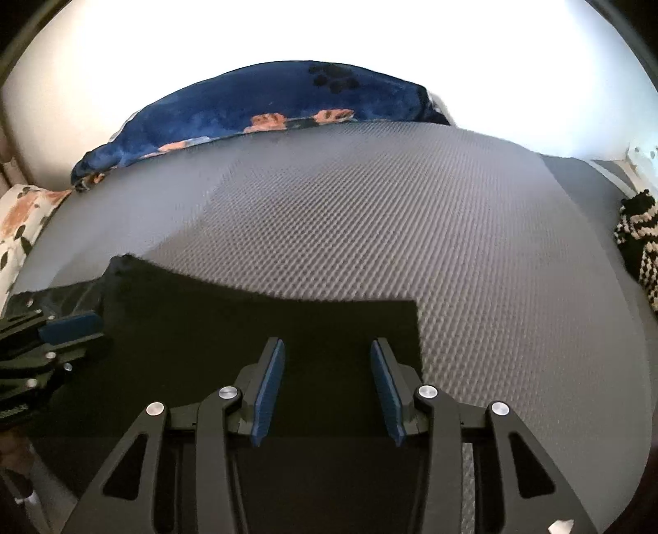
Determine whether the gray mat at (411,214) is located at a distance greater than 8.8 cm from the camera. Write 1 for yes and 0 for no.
1
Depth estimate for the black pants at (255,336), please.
15.0 cm
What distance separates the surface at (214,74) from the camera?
30.8 cm
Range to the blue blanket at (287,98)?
28.7 cm
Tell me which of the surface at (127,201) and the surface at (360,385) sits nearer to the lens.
The surface at (360,385)
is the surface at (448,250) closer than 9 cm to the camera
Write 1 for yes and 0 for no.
0
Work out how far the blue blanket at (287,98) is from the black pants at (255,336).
31.8 cm
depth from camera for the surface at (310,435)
11.1 cm
